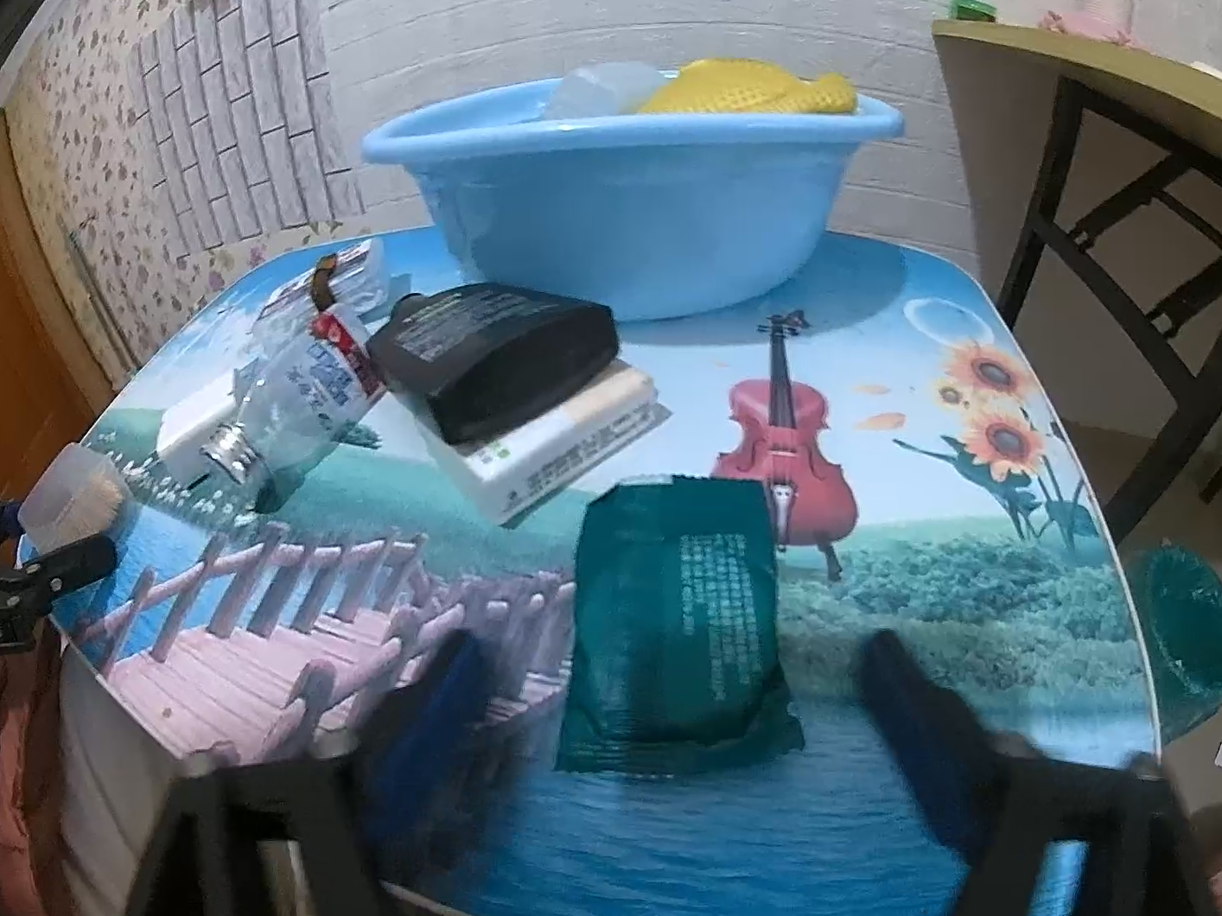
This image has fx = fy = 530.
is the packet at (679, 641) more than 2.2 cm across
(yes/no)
Yes.
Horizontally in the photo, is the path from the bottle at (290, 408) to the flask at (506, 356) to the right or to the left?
right
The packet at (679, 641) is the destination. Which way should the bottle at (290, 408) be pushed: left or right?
right
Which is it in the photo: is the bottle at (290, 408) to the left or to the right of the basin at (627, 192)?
left
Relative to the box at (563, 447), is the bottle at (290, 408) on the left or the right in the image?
left
